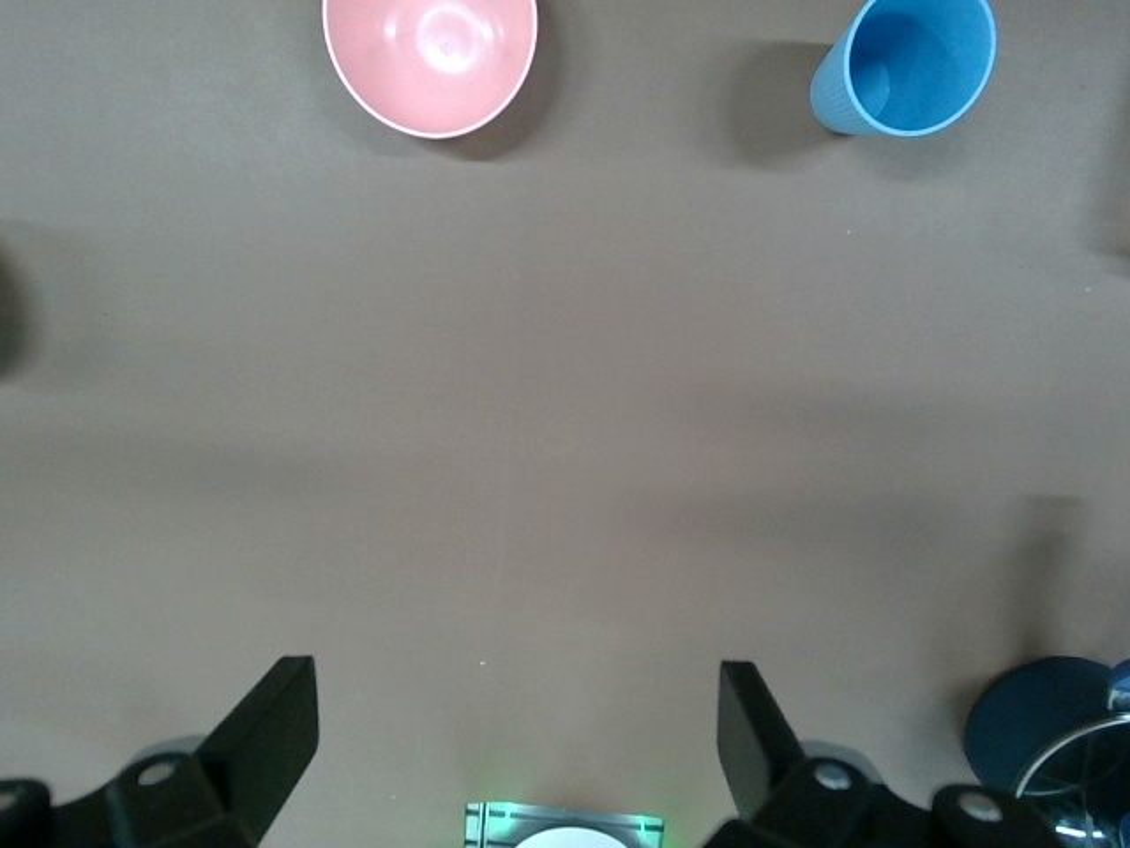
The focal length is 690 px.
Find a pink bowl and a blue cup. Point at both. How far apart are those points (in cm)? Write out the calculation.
Pink bowl: pixel (433, 66), depth: about 46.8 cm
Blue cup: pixel (908, 69), depth: about 44.8 cm
Difference in the image plane: about 31.9 cm
Depth difference = 46.8 - 44.8 = 2.0 cm
Total distance = sqrt(difference in the image plane^2 + depth difference^2) = sqrt(31.9^2 + 2.0^2) = 32.0 cm
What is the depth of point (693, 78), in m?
0.477
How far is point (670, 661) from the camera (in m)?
0.612
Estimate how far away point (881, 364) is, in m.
0.530
